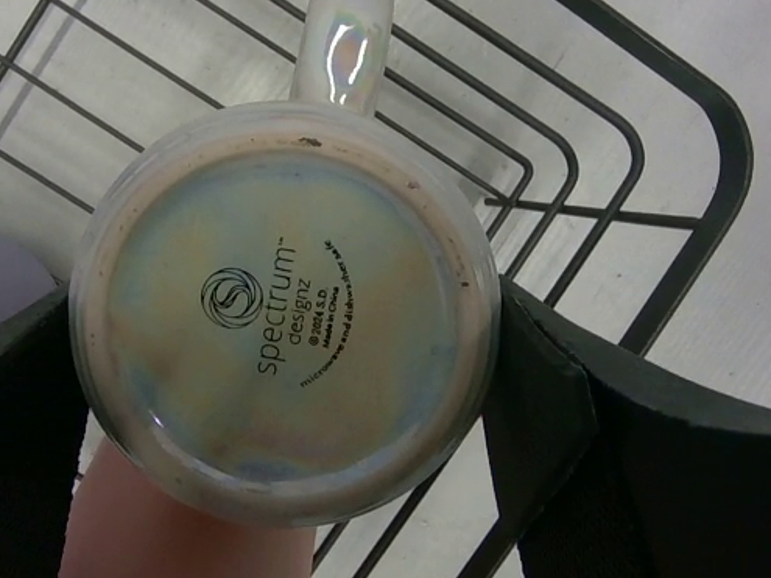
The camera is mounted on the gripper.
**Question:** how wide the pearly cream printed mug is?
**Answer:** Around 7.8 cm.

